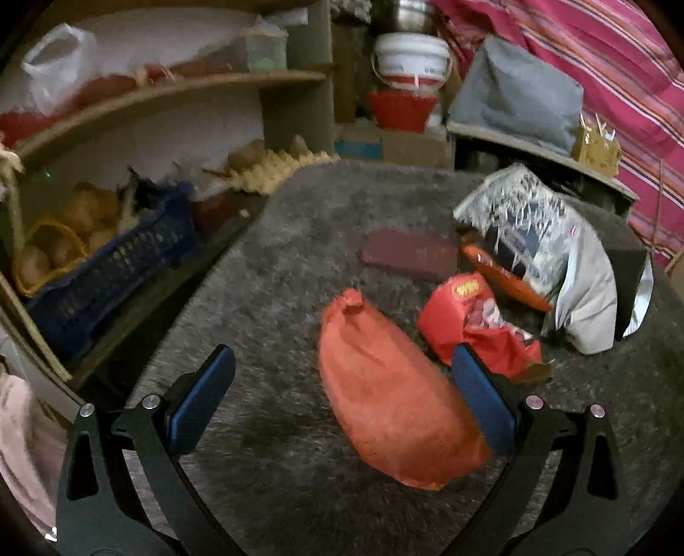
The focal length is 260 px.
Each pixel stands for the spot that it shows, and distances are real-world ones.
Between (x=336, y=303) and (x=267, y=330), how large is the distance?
2.08 inches

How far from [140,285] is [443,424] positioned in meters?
0.432

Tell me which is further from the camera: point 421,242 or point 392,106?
point 392,106

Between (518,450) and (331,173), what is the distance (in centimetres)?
42.7

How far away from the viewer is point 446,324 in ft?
0.443

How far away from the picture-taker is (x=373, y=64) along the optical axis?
0.776m

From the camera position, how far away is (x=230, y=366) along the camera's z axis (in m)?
0.104

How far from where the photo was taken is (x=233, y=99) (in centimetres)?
61.7

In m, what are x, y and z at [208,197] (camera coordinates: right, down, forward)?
(-0.253, -0.150, 0.441)

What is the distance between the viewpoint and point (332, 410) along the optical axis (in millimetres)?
134

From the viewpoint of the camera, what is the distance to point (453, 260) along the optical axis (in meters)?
0.222

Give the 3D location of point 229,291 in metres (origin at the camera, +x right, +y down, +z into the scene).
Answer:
(-0.096, 0.012, 0.212)

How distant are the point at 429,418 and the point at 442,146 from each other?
26.98 inches

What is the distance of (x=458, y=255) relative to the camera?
0.236 m

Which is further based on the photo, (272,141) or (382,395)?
(272,141)

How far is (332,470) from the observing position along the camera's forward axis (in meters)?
0.107

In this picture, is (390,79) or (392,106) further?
(390,79)

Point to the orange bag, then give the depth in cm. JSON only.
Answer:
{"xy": [393, 399], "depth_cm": 13.0}
